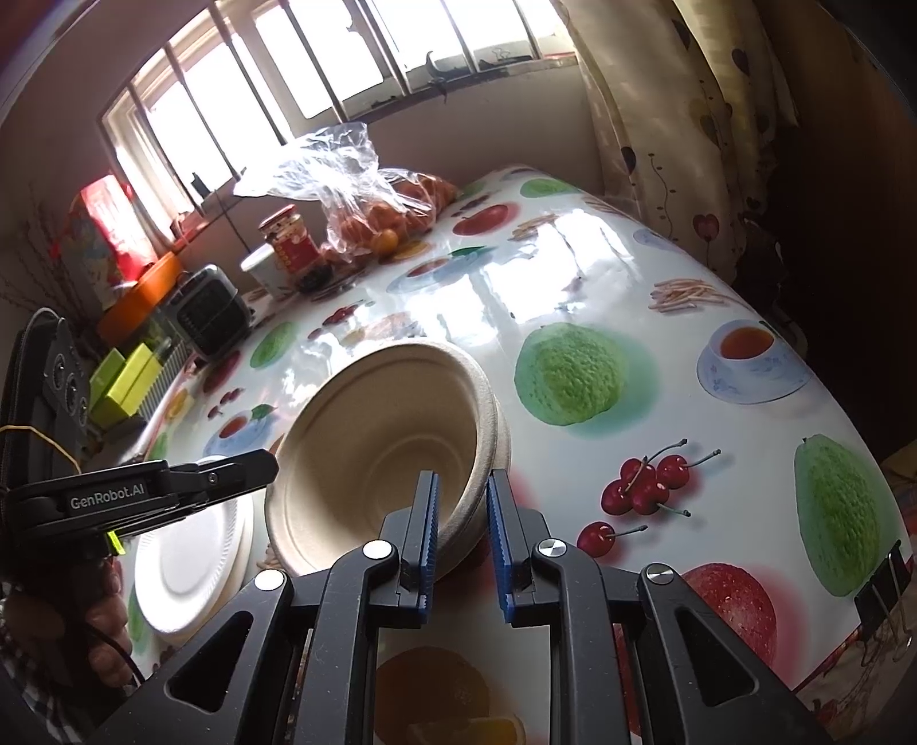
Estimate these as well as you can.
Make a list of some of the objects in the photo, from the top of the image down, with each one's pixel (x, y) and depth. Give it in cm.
- clear plastic bag: [367, 208], 45.1 cm
- glass jar: [286, 230], 42.4 cm
- orange fruit: [384, 243], 45.6 cm
- white cup: [263, 264], 47.9 cm

